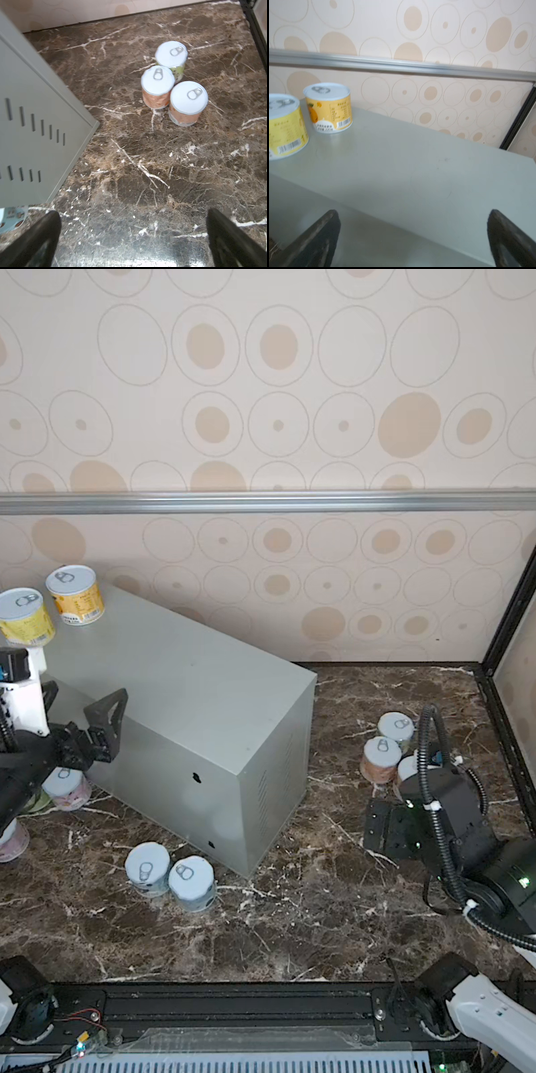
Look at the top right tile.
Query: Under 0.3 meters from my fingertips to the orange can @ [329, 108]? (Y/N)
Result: Y
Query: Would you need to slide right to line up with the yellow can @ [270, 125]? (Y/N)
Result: N
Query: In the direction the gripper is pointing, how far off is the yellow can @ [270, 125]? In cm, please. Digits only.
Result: 11.5
